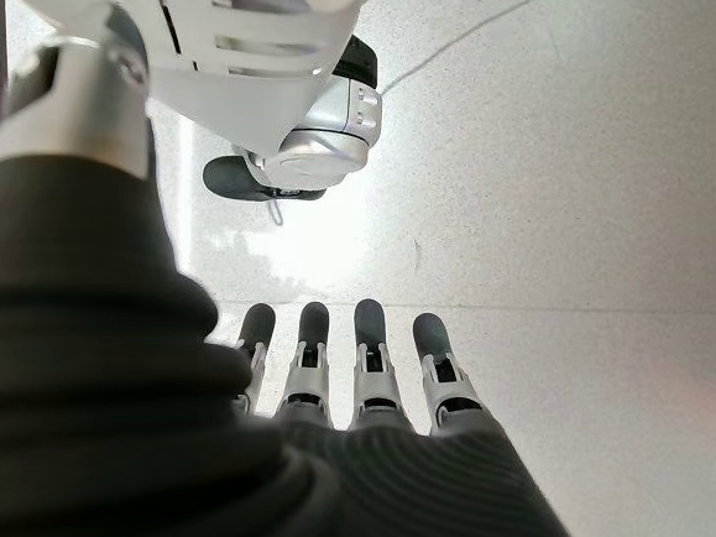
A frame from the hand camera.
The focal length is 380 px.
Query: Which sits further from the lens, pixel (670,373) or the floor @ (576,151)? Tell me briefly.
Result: For the floor @ (576,151) versus pixel (670,373), the deeper object is pixel (670,373).
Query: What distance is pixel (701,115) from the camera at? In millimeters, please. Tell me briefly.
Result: Along the camera's viewing axis, pixel (701,115) is 680 millimeters out.
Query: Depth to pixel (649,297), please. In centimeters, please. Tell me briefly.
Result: Pixel (649,297) has a depth from the camera of 74.6 centimeters.
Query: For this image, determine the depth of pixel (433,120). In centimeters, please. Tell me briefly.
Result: The camera sees pixel (433,120) at a depth of 61.8 centimeters.
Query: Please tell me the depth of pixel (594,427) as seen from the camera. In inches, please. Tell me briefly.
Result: Pixel (594,427) is at a depth of 31.5 inches.
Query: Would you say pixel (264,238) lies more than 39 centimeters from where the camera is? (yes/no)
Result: Yes
